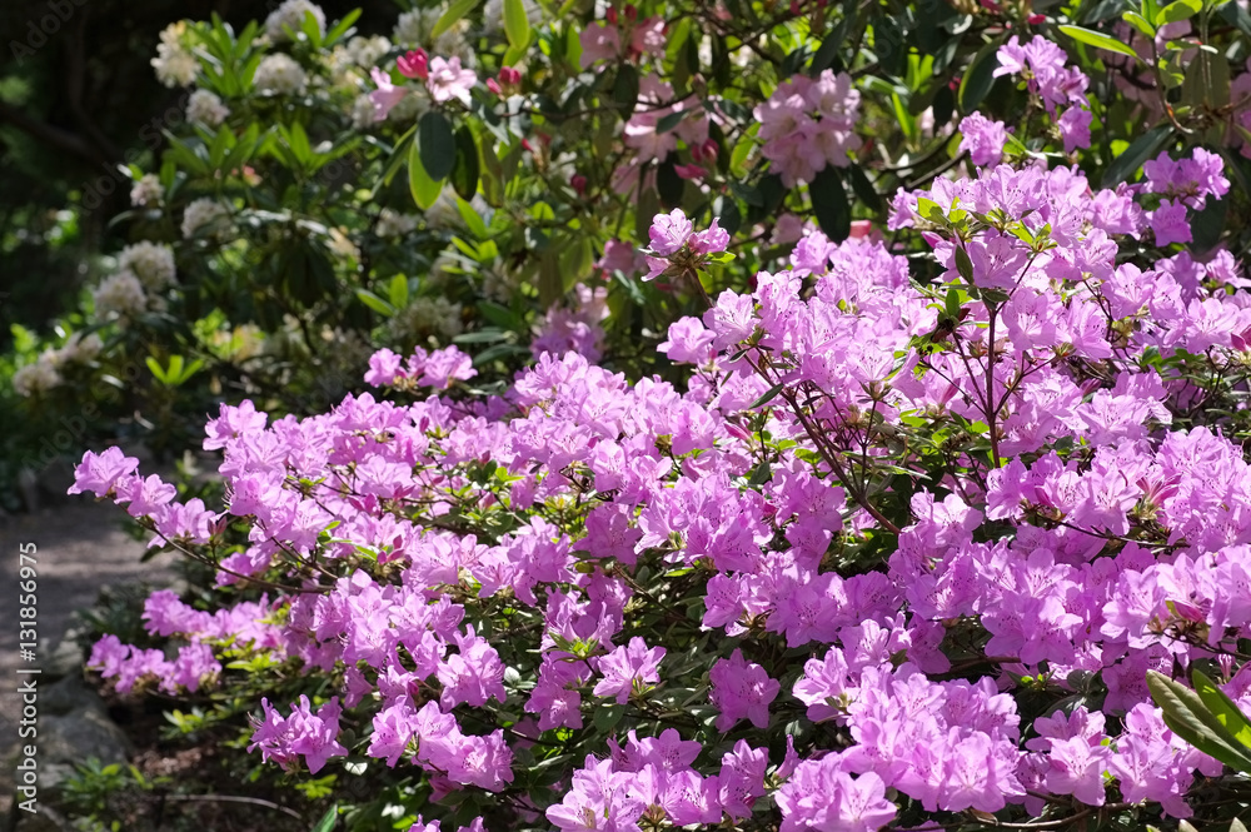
Sanity check: how long is the green leaf at <1099, 40> really? Answer in a sentence. Answer: In real life, the green leaf at <1099, 40> is about 0.11 m long.
Before the grasp: does the pink blossom cluster at <810, 125> fit within a 0.3 m grip aperture? Answer: Yep
Report the point-to-point distance between the rock at <78, 743> and the pink blossom cluster at <810, 125>. Answer in a sentence. Answer: The actual distance between the rock at <78, 743> and the pink blossom cluster at <810, 125> is close to 1.78 m.
The rock at <78, 743> is how far from the camera? Answer in a sentence. Answer: The distance from the camera to the rock at <78, 743> is 3.14 m.
